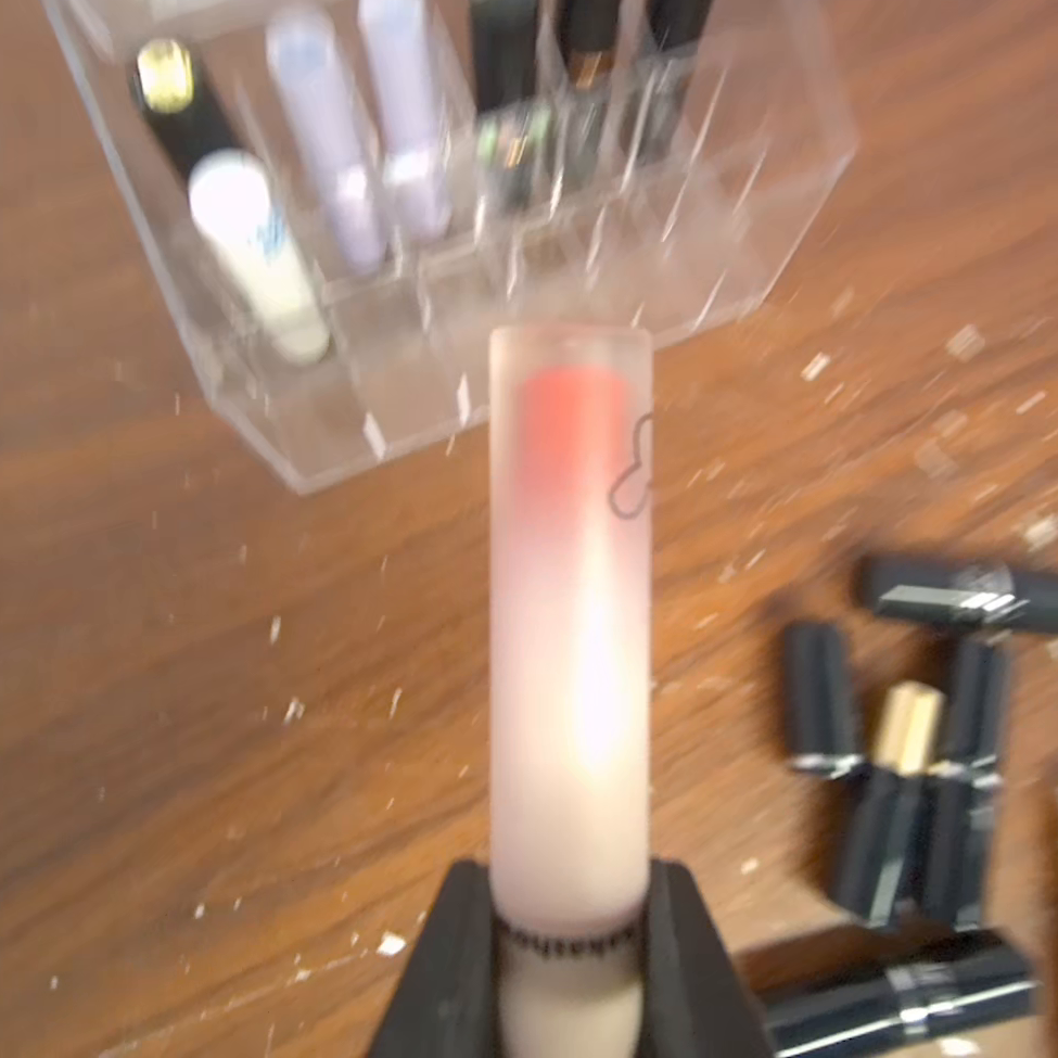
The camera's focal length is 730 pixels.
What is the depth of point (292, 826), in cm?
21.0
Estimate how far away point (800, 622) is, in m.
0.224
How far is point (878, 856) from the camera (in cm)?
20.7
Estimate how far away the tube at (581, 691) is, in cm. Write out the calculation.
Actual size ≈ 1.7 cm
Opposite edges: (491, 691), (648, 691)
Apparent size = 648 - 491 = 157 px
Distance = focal length * actual size / apparent size = 730 * 1.7 / 157 = 7.9 cm
